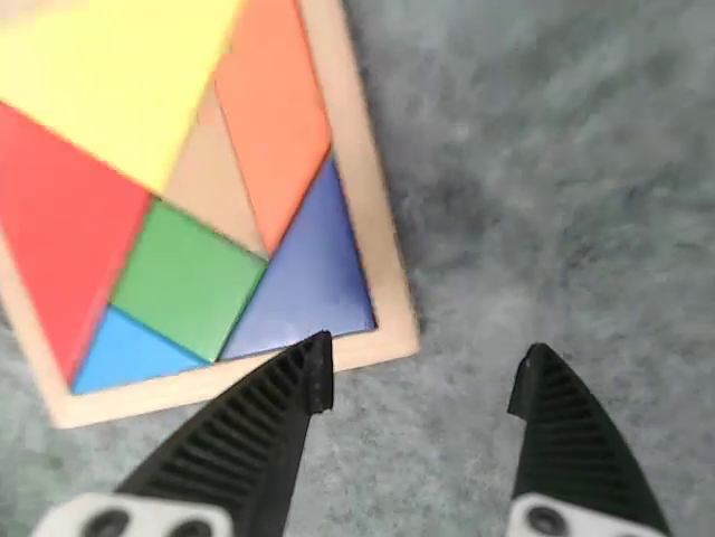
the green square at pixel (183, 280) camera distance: 6.0 inches.
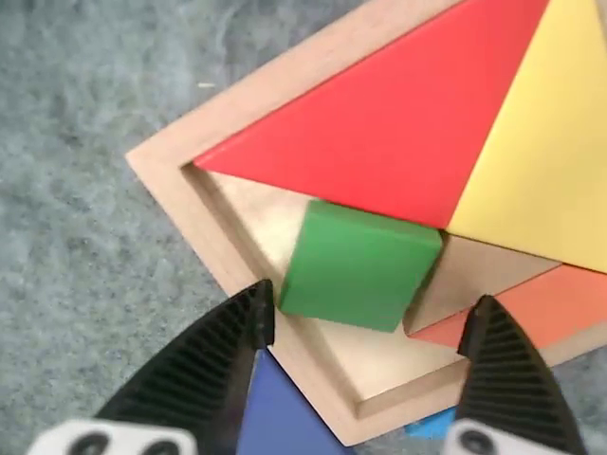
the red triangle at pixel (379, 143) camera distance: 4.4 inches.
